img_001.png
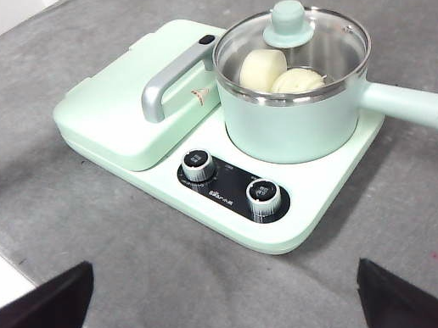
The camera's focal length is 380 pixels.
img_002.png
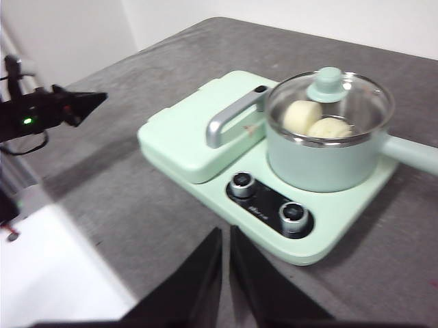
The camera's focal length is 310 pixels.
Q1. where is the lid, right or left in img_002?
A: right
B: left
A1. A: right

